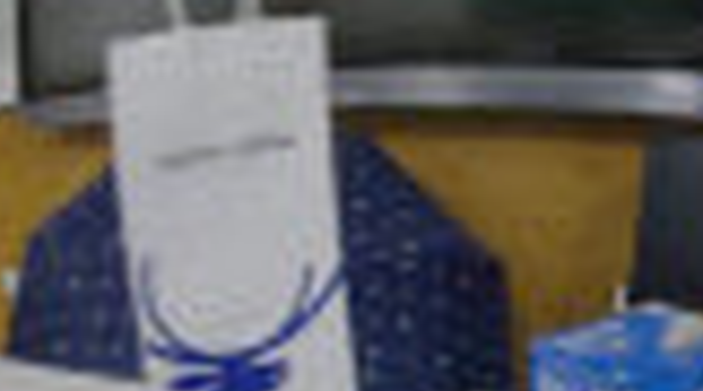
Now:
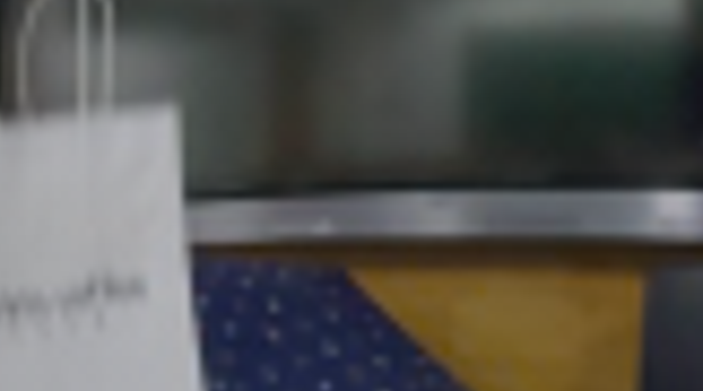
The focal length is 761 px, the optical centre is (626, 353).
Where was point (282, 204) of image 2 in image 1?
hidden
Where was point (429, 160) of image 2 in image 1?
[453, 37]
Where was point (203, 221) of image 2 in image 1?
hidden
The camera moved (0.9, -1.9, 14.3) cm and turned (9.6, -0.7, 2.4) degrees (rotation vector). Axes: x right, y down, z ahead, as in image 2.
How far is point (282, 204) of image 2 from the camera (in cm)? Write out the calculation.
Match in image 1: hidden, so can't triangulate
Depth by eye ≈ 124.6 cm
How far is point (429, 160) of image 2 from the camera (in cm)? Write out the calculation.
Match in image 1: (453, 37)
Lens distortion: too large to triangulate
Depth by eye ≈ 122.5 cm
